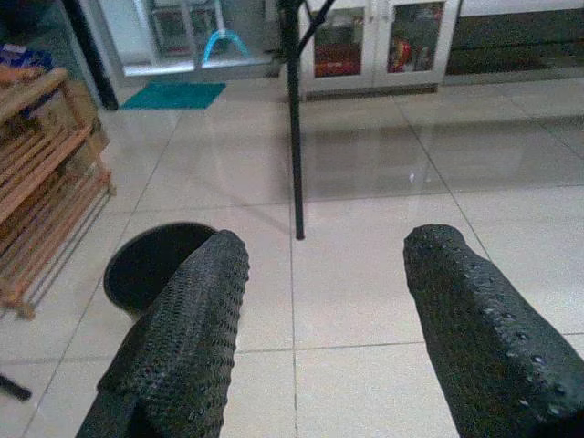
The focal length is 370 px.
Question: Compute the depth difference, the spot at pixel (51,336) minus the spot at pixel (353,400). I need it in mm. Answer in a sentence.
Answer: The spot at pixel (51,336) is farther by 135 mm.

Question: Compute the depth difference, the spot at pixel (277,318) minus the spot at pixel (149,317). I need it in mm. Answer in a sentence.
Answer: The spot at pixel (277,318) is farther by 857 mm.

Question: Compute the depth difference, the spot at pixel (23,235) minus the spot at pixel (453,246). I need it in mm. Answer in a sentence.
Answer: The spot at pixel (23,235) is farther by 1041 mm.

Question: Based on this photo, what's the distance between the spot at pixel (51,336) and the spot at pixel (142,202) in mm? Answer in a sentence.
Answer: It comes to 522 mm.

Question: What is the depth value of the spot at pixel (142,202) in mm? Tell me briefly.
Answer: Depth: 1291 mm.

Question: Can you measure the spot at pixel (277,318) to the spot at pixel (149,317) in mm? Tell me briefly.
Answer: About 889 mm.

